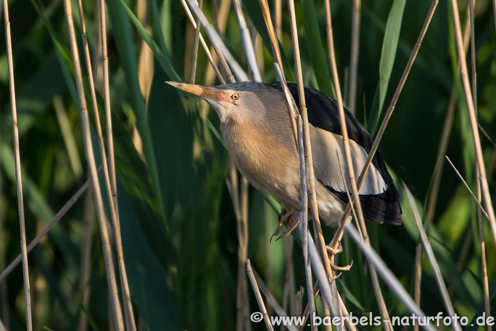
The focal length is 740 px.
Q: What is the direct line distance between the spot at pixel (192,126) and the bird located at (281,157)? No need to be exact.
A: 10 centimetres
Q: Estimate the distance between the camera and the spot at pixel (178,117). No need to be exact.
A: 75 centimetres
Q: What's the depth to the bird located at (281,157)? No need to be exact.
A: 68 centimetres
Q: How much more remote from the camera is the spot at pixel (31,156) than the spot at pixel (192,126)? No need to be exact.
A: 20 centimetres
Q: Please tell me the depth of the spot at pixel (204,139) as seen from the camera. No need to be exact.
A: 76 centimetres
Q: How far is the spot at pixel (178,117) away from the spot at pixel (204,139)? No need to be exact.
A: 4 centimetres
